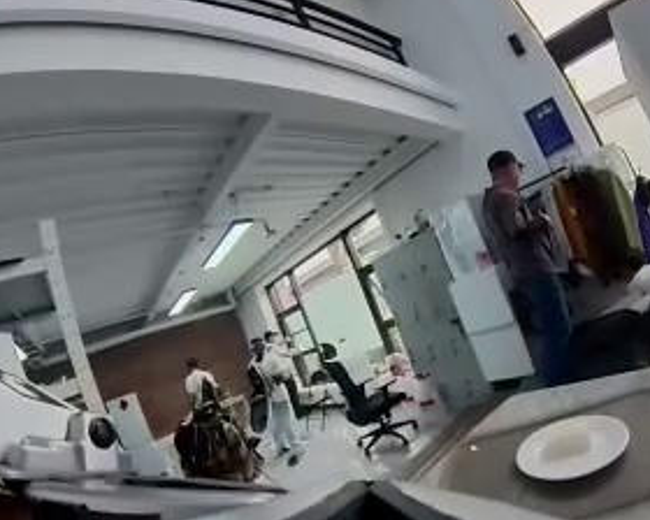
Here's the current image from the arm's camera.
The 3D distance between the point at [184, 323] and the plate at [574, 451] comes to 5.72 m.
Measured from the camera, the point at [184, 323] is 5.39 m away.
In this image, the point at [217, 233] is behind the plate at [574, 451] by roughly 3.60 m.
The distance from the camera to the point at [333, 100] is 2.21 m.
